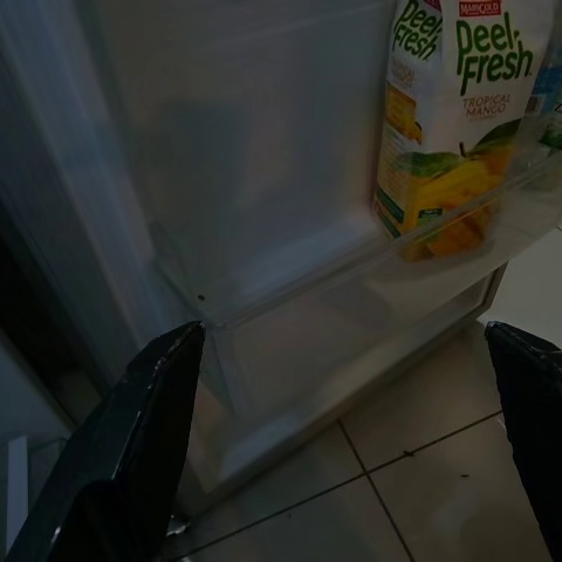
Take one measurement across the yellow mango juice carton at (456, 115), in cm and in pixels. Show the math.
Actual span ~ 8.5 cm
Endpoints: (385, 108), (520, 123)
Apparent span = sqrt((520 - 385)**2 + (123 - 108)**2) = 136 px
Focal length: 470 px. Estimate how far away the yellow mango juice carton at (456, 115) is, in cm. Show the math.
Distance = focal length * actual span / apparent span = 470 * 8.5 / 136 = 29.4 cm
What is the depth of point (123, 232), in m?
0.217
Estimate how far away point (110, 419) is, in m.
0.074
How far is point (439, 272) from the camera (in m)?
0.356
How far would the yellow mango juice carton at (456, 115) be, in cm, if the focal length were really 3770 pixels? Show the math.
Distance = focal length * actual span / apparent span = 3770 * 8.5 / 136 = 235.6 cm
